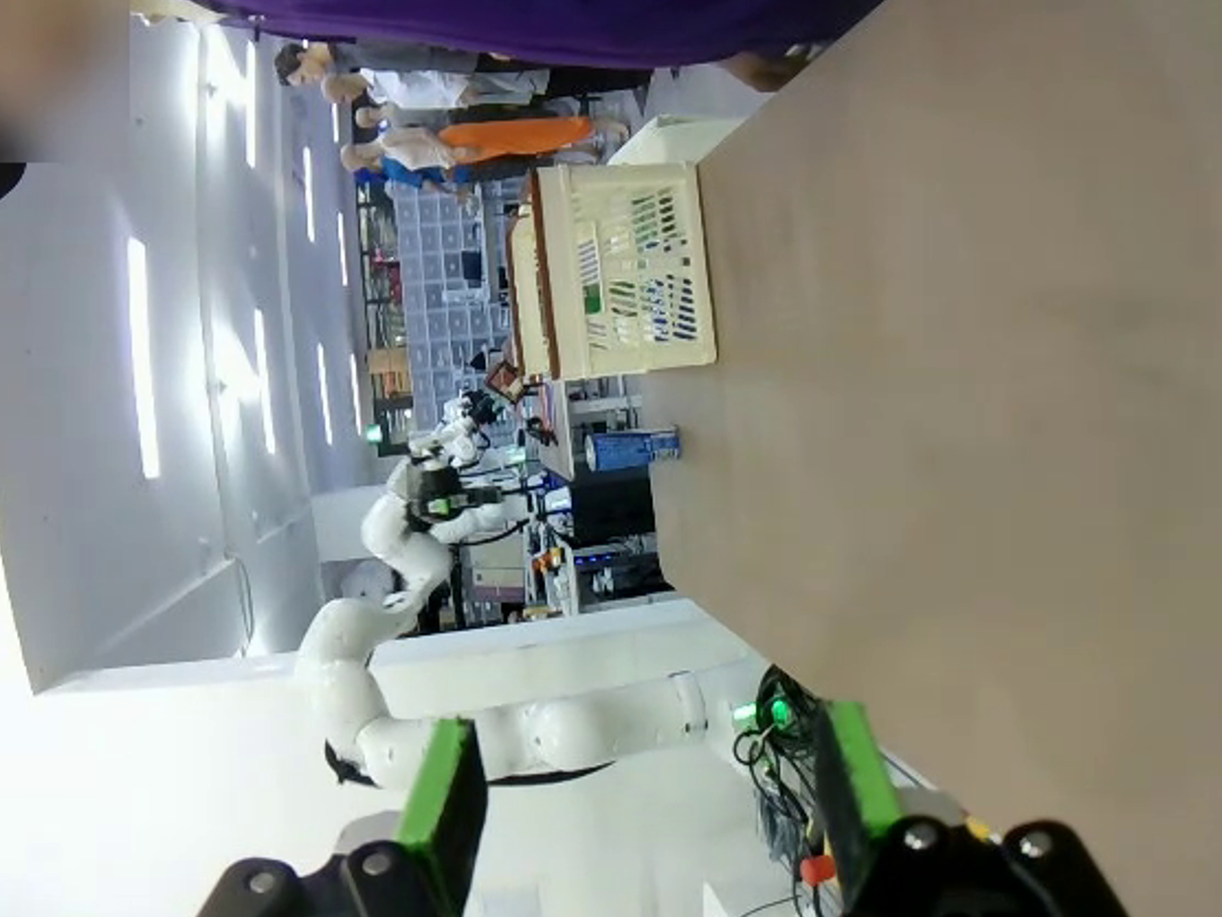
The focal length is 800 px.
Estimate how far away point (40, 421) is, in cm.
194.4
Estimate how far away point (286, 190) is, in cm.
476.6
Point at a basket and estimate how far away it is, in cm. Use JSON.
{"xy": [634, 278], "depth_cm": 86.0}
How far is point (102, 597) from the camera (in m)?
2.237
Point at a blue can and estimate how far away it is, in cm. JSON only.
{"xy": [620, 447], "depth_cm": 105.6}
